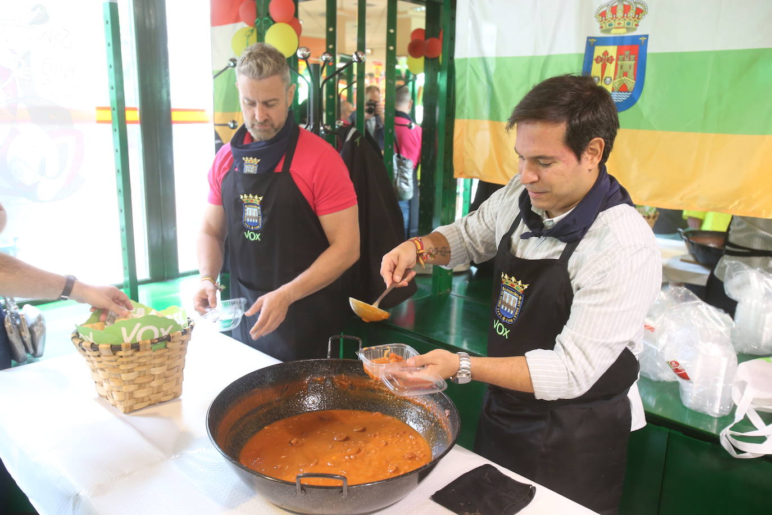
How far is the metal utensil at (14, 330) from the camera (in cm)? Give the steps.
Edges: (8, 297), (25, 363)
Actual size ≈ 26.0 cm
Size in pixels = √((25 − 8)² + (363 − 297)²) = 68 px
Focal length ≈ 580 px
Depth = focal length × actual size ÷ size in pixels = 580 × 26.0 ÷ 68 = 221.8 cm
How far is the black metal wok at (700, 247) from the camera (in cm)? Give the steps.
Edges: (680, 234), (726, 234)
Actual size ≈ 27.7 cm
Size in pixels = 726 − 680 = 46 px
Depth = focal length × actual size ÷ size in pixels = 580 × 27.7 ÷ 46 = 349.3 cm
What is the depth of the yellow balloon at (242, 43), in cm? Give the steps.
Edges: (231, 49), (255, 28)
Actual size ≈ 16.8 cm
Size in pixels = √((255 − 231)² + (49 − 28)²) = 32 px
Depth = focal length × actual size ÷ size in pixels = 580 × 16.8 ÷ 32 = 304.5 cm
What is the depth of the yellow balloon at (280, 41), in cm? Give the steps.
Edges: (268, 27), (297, 48)
Actual size ≈ 17.7 cm
Size in pixels = √((297 − 268)² + (48 − 27)²) = 36 px
Depth = focal length × actual size ÷ size in pixels = 580 × 17.7 ÷ 36 = 285.2 cm
